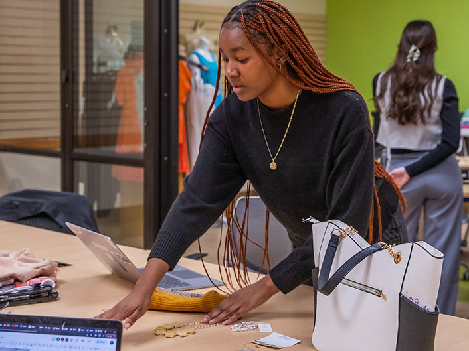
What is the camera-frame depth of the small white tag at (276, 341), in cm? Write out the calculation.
Edges: (252, 342), (300, 341)
Physical size across the line of sight ≈ 10.0 cm
Apparent size = sqrt((300 - 252)^2 + (342 - 341)^2) = 48 px
Focal length ≈ 710 px
Distance = focal length * physical size / apparent size = 710 * 10.0 / 48 = 147.9 cm
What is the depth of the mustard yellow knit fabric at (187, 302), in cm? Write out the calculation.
Edges: (151, 297), (224, 299)
Physical size across the line of sight ≈ 17.6 cm
Apparent size = sqrt((224 - 151)^2 + (299 - 297)^2) = 73 px
Distance = focal length * physical size / apparent size = 710 * 17.6 / 73 = 171.2 cm
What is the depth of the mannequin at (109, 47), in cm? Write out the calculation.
Edges: (109, 22), (109, 71)
Physical size across the line of sight ≈ 31.4 cm
Apparent size = 71 - 22 = 49 px
Distance = focal length * physical size / apparent size = 710 * 31.4 / 49 = 455.0 cm
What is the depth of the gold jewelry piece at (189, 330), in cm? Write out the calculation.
Edges: (154, 329), (217, 325)
Physical size across the line of sight ≈ 13.9 cm
Apparent size = sqrt((217 - 154)^2 + (329 - 325)^2) = 63 px
Distance = focal length * physical size / apparent size = 710 * 13.9 / 63 = 156.7 cm
